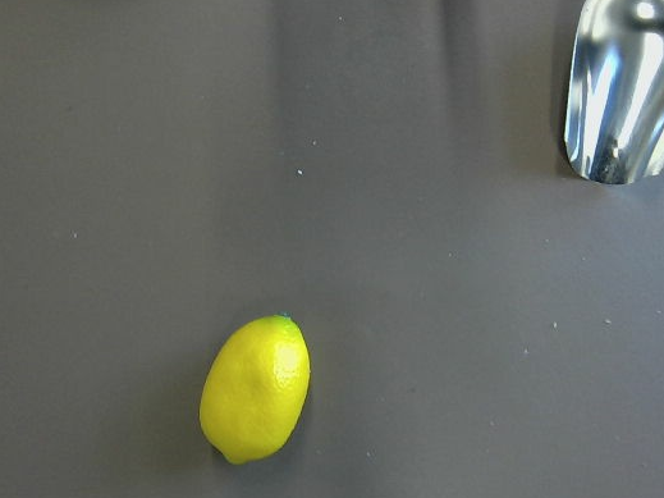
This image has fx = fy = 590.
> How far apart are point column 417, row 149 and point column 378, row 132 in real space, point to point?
3.1 cm
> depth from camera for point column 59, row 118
44.0 cm
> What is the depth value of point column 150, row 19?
44.6 cm
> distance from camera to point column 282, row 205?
41.9 cm
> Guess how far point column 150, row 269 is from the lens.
42.0 cm
